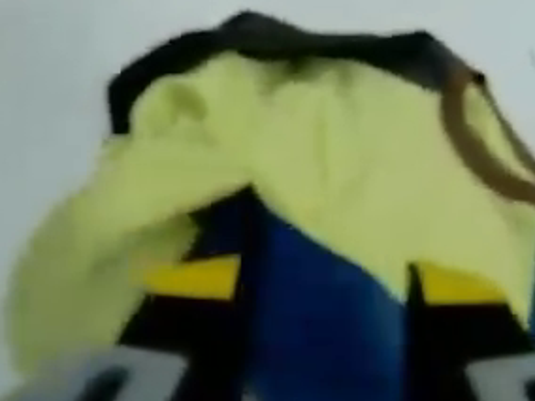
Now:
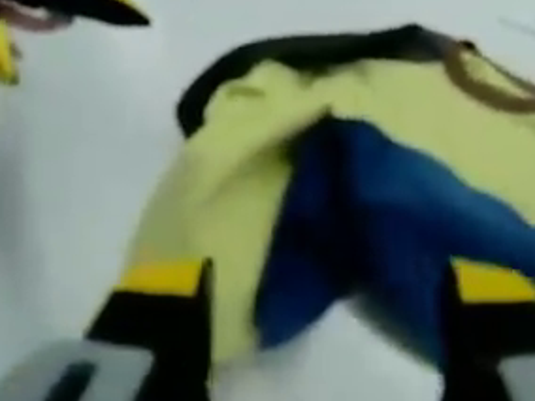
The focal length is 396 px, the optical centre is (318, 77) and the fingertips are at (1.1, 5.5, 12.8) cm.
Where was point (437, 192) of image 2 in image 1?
[357, 308]
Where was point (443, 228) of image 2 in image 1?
[353, 358]
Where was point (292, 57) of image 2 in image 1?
[266, 51]
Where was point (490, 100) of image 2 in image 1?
[477, 166]
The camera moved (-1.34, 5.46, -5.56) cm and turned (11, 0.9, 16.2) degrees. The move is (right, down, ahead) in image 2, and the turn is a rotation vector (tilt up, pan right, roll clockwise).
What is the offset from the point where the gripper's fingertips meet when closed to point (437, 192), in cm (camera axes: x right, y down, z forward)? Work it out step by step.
Same point in image 1: (357, 308)
Lens distortion: too large to triangulate
Depth: about 16.0 cm
Right of the camera: about 5.1 cm
Down from the camera: about 5.0 cm
From the fingertips = (right, down, depth) - fingertips = (5.1, 5.0, 16.0) - (1.1, 5.5, 12.8) = (4.0, -0.5, 3.2) cm
Would the fingertips close on that exact spot? no
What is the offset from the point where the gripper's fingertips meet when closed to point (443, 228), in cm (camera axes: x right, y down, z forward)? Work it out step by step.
Same point in image 1: (353, 358)
Lens distortion: too large to triangulate
Depth: about 15.2 cm
Right of the camera: about 5.3 cm
Down from the camera: about 6.4 cm
From the fingertips = (right, down, depth) - fingertips = (5.3, 6.4, 15.2) - (1.1, 5.5, 12.8) = (4.2, 0.9, 2.4) cm
Would the fingertips close on that exact spot? no
